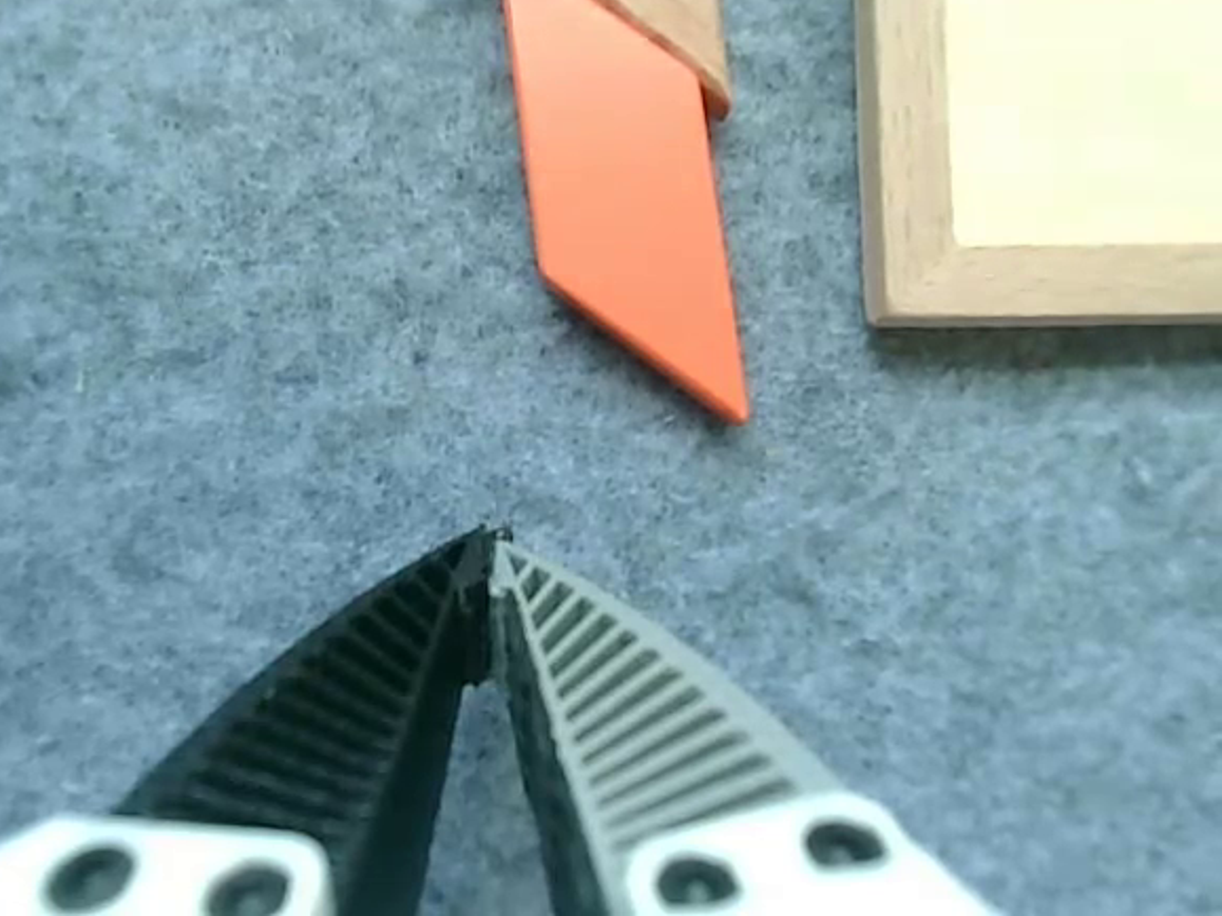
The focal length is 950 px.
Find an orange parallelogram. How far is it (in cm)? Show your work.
Position in the image: (623, 203)
Endpoints: (527, 194), (711, 167)
Span in pixels = sqrt((711 - 527)^2 + (194 - 167)^2) = 186 px
Physical span: about 2.5 cm
Depth = focal length * physical span / span in pixels = 950 * 2.5 / 186 = 12.8 cm
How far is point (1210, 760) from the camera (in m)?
0.13
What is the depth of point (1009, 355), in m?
0.14
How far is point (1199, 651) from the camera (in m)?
0.13
